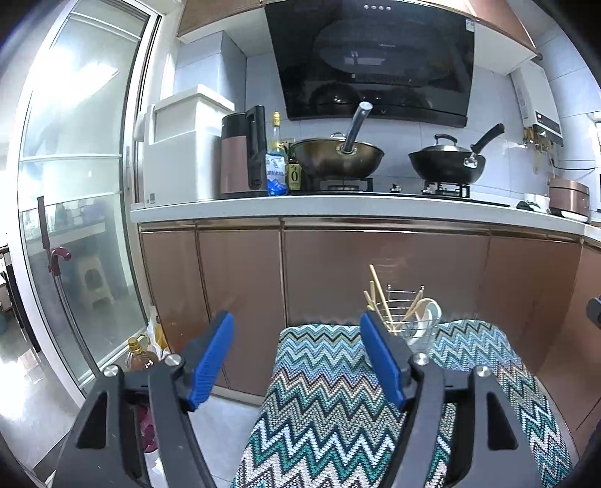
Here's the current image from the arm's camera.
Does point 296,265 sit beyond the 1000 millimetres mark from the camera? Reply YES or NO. NO
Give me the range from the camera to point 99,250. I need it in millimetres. 679
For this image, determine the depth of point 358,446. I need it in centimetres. 24.9
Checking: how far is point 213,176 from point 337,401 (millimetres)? 669
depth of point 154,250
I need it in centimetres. 67.9
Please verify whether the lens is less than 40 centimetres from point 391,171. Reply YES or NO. NO
